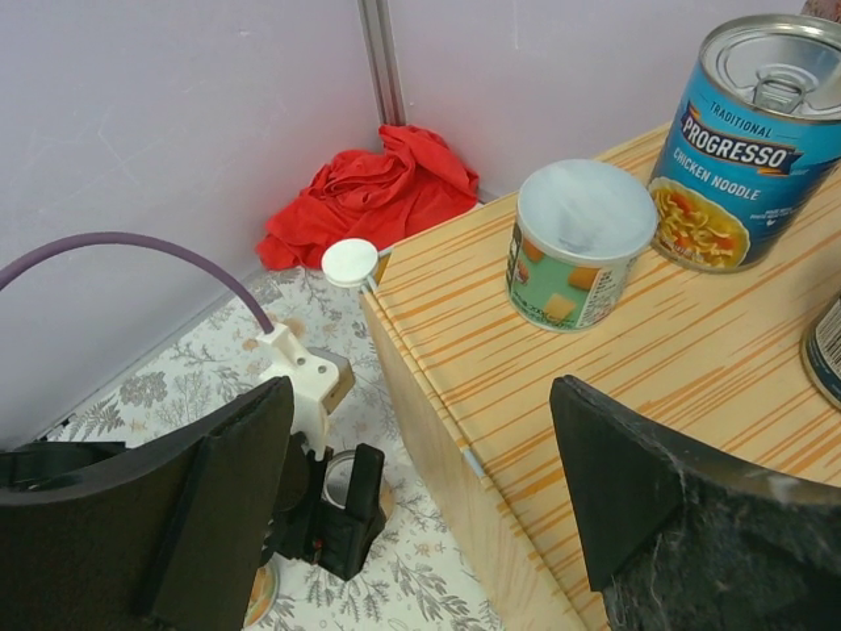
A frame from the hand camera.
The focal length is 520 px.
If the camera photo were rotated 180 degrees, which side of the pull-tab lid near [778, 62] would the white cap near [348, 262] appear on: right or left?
right
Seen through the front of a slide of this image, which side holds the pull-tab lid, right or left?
right
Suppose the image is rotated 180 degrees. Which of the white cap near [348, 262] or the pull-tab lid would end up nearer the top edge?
the white cap
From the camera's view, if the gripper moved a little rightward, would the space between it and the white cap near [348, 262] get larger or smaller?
larger
